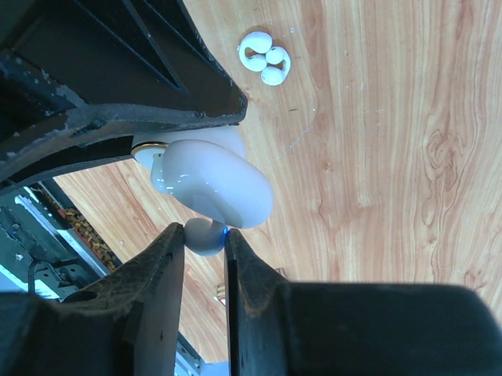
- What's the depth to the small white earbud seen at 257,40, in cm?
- Roughly 24.2 centimeters from the viewpoint.
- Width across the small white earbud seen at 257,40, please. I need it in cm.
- 2.0 centimeters or so.
